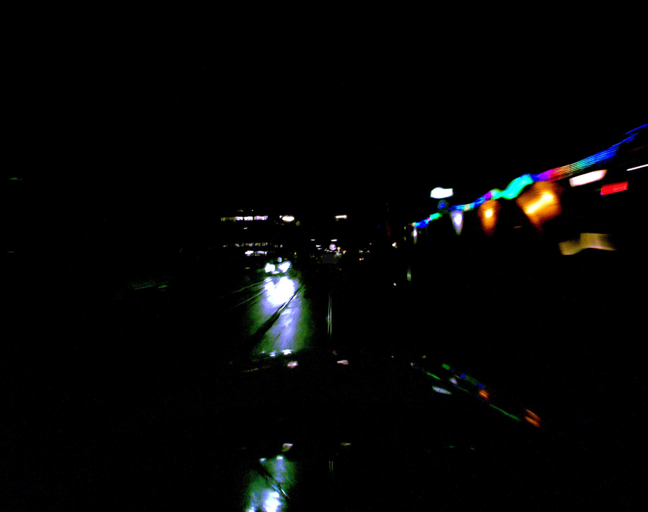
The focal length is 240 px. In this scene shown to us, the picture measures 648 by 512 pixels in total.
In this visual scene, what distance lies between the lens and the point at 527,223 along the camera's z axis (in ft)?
43.6

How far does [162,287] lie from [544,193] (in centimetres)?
1941

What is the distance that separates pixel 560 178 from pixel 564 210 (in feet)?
4.84

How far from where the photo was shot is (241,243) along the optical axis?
4271 centimetres

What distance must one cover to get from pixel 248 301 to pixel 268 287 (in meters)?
3.76

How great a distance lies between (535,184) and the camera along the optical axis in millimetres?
12223

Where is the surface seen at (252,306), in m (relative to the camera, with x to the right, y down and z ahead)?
(-2.37, 1.61, 7.55)

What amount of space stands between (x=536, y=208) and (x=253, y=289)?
14.8m

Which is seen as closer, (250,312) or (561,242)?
(250,312)

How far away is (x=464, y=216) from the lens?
18866 mm

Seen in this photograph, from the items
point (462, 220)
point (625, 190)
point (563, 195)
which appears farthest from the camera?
point (462, 220)

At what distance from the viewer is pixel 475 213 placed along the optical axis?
58.1 feet

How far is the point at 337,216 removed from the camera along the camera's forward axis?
38.4 meters

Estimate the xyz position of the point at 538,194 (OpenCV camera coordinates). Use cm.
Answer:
(1060, -299, 1223)

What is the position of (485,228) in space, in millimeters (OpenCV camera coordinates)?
(10621, -1747, 16404)

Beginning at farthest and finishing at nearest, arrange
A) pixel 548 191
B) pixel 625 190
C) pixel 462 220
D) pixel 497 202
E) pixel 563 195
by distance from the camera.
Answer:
pixel 462 220, pixel 497 202, pixel 548 191, pixel 563 195, pixel 625 190

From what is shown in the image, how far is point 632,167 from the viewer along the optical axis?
257 inches

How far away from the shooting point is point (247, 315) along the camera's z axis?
6.42 m

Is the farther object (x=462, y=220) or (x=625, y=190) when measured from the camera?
(x=462, y=220)

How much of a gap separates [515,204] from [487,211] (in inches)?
80.1

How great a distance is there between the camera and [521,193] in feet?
43.7

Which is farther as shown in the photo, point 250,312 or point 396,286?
point 396,286

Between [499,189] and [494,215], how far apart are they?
1.60 metres
